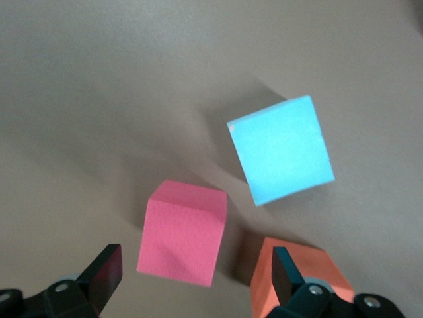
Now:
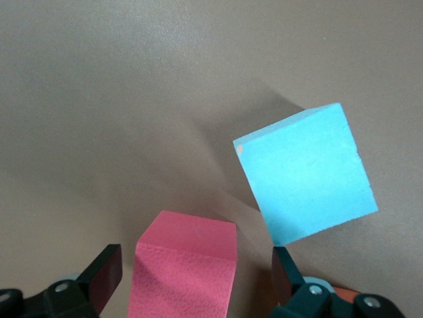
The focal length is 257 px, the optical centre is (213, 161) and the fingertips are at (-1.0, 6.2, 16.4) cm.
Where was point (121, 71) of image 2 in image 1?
[134, 60]
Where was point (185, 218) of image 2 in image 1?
[185, 186]
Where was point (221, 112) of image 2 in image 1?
[217, 99]
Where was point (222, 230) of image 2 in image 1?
[215, 197]
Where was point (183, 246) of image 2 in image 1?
[185, 204]
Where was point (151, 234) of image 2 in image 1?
[159, 195]
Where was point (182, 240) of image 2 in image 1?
[184, 201]
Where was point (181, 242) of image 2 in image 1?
[183, 201]
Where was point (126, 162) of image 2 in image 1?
[136, 138]
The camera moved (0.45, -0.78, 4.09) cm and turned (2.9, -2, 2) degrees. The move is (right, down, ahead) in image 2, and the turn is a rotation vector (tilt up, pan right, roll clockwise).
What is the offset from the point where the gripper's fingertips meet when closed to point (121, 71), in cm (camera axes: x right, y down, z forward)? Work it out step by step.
Same point in image 1: (134, 60)
Lens distortion: small
Without the rotation = (134, 60) rotated by (-2.9, 2, -2) degrees = (142, 78)
Shift in x = 142 - 121 = 21 px
Pixels from centre = 142 - 213 = -71 px
Depth = (focal length * move right - pixels from centre * move ahead) / shift = (257 * 0.45 - (-71) * 4.09) / 21 = (115.65 - (-290.39)) / 21 = 406.04 / 21 = 19.3 cm
Right of the camera = (x - centre x) * depth / focal length = (121 - 213) * 19.3 / 257 = -6.9 cm
Down from the camera = (y - centre y) * depth / focal length = (71 - 161) * 19.3 / 257 = -6.8 cm
From the fingertips = (right, down, depth) - fingertips = (-6.9, -6.8, 19.3) - (-1.0, 6.2, 16.4) = (-5.9, -13.0, 2.9) cm
Between the fingers? no
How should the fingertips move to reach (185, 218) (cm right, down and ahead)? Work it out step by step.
Same point in image 1: (185, 186)
Lens distortion: small
Without the rotation = (185, 186) rotated by (-2.9, 2, -2) degrees = (195, 200)
Shift in y = 200 - 218 = -18 px
Pixels from centre = 200 - 161 = 39 px
Depth = (focal length * move down - pixels from centre * move ahead) / shift = (257 * (-0.78) - 39 * 4.09) / (-18) = (-200.46 - 159.51) / (-18) = -359.97 / (-18) = 20.0 cm
Right of the camera = (x - centre x) * depth / focal length = (185 - 213) * 20.0 / 257 = -2.2 cm
Down from the camera = (y - centre y) * depth / focal length = (218 - 161) * 20.0 / 257 = 4.4 cm
From the fingertips = (right, down, depth) - fingertips = (-2.2, 4.4, 20.0) - (-1.0, 6.2, 16.4) = (-1.2, -1.8, 3.6) cm
Between the fingers? no
